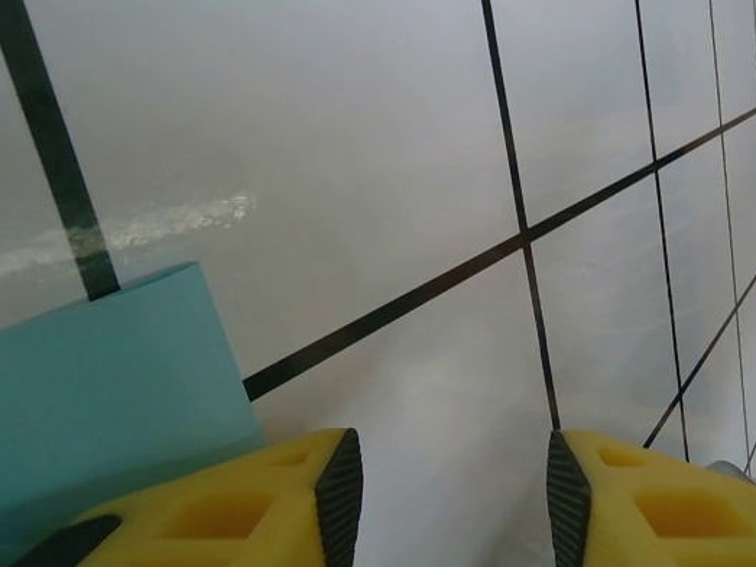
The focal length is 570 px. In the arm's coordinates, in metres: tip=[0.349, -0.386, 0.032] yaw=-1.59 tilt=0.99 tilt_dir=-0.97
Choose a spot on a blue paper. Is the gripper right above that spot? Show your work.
Blue paper: pixel (116, 395)
Spot straight below the gripper: (358, 430)
Gap right in the image ≈ -0.043 m
Gap up in the image ≈ 0.013 m
Image right, in the arm's axes = (cos(yaw), sin(yaw)) = (cos(-1.59), sin(-1.59)) = (-0.019, -1.000)
Image up, in the arm's axes = (-sin(yaw), cos(yaw)) = (1.000, -0.019)
Move = gap right * image right + gap up * image up = -0.043 * (-0.019, -1.000) + 0.013 * (1.000, -0.019) = (0.014, 0.043) m
Target = tip + move = (0.349, -0.386) + (0.014, 0.043) = (0.363, -0.343) m
Distance to move = sqrt(0.014^2 + 0.043^2) = 0.045 m
Lined up (within 0.02 m)? 0.045 >= 0.02, so no
